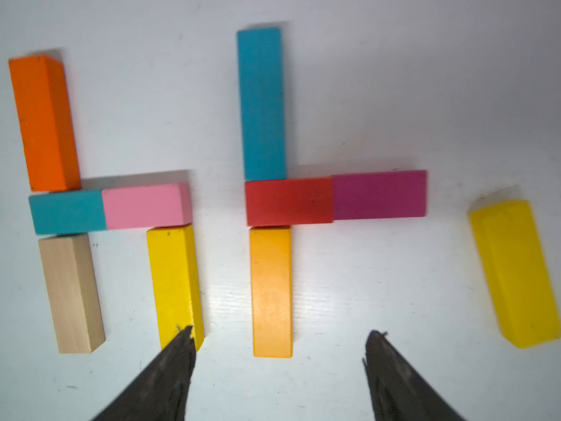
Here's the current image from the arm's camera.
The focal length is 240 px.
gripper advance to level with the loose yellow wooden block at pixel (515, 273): 57 mm
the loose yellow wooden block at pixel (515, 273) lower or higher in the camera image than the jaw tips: Higher
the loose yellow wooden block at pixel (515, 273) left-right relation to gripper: Right
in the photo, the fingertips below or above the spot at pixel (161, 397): Above
